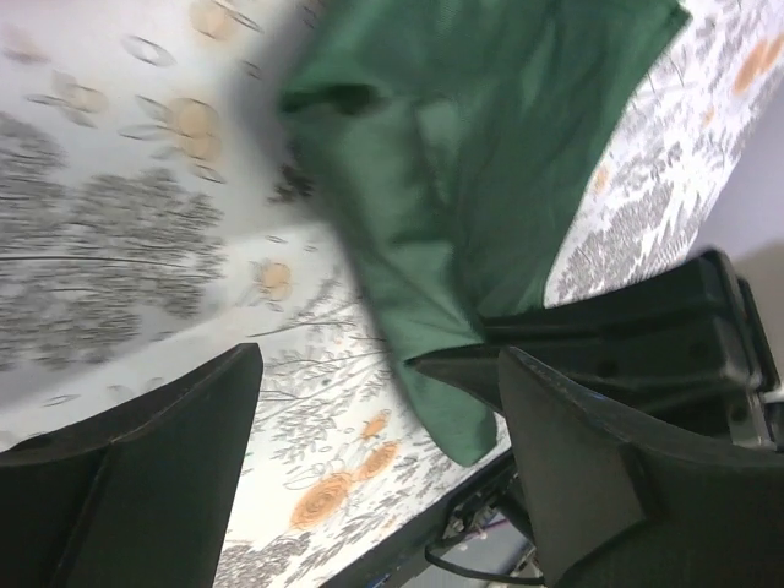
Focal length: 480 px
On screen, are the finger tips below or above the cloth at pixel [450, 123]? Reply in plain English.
The finger tips appear below the cloth at pixel [450, 123] in the shot.
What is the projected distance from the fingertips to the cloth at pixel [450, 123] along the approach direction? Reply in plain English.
Approx. 84 mm.
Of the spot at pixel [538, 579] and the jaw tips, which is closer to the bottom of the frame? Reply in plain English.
The spot at pixel [538, 579] is nearer the bottom of the frame than the jaw tips.
